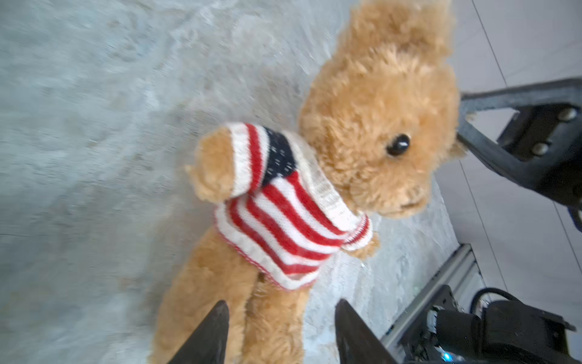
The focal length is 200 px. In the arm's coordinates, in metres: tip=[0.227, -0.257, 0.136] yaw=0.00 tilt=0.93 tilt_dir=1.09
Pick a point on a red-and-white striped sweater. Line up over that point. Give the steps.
Red-and-white striped sweater: pixel (283, 227)
Where the gripper would land: (236, 297)
Offset right in the image ≈ 0.016 m
Offset up in the image ≈ 0.041 m
Image right, in the arm's axes = (cos(yaw), sin(yaw)) = (cos(0.00), sin(0.00)) = (1.000, 0.000)
Image up, in the arm's axes = (-sin(yaw), cos(yaw)) = (0.000, 1.000)
Move = offset right * image right + offset up * image up = 0.016 * (1.000, 0.000) + 0.041 * (0.000, 1.000) = (0.016, 0.041) m
New position = tip + move = (0.227, -0.257) + (0.016, 0.041) = (0.243, -0.216) m
Distance to move = sqrt(0.016^2 + 0.041^2) = 0.044 m
Lined up before moving (within 0.02 m)? 0.044 >= 0.02, so no
